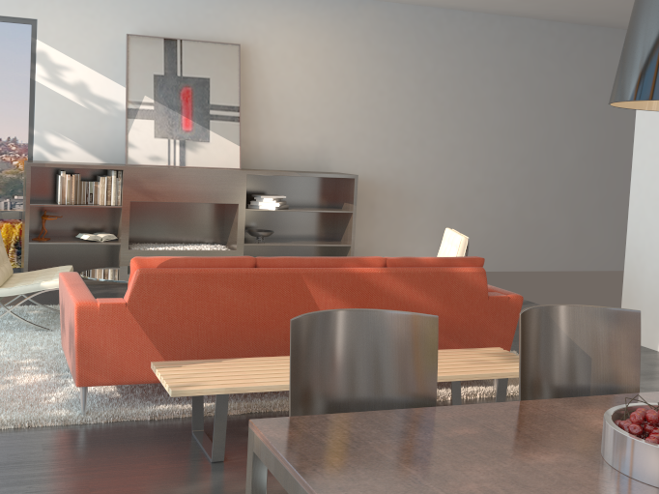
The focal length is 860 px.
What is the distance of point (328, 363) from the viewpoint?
259 centimetres

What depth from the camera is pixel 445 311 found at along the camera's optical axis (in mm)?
4977

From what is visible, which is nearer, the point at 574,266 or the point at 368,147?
the point at 368,147

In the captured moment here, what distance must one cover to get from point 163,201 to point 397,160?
300cm

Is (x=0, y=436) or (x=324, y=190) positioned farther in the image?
(x=324, y=190)

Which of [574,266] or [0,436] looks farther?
[574,266]

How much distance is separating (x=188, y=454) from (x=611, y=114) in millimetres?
8755

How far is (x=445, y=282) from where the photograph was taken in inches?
193

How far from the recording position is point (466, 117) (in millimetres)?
10354

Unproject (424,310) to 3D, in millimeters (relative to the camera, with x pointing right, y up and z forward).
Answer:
(541, -361, 4922)

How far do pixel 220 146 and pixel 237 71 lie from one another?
84 centimetres

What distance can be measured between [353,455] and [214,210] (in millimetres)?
6689

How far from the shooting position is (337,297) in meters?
4.69

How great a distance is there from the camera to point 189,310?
440 centimetres

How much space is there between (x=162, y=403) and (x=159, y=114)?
4721 millimetres

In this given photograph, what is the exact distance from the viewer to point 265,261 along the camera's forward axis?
180 inches

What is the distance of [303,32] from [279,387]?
626 centimetres

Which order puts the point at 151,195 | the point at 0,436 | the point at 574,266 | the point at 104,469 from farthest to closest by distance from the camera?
the point at 574,266 > the point at 151,195 > the point at 0,436 > the point at 104,469

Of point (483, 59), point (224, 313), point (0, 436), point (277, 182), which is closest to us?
point (0, 436)

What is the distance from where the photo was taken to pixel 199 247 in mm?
8635

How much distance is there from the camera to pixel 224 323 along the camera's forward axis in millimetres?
4492

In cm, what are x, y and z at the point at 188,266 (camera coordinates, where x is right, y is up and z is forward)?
(-72, -10, 440)

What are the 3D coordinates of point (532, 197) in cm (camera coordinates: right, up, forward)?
(256, 62, 1086)
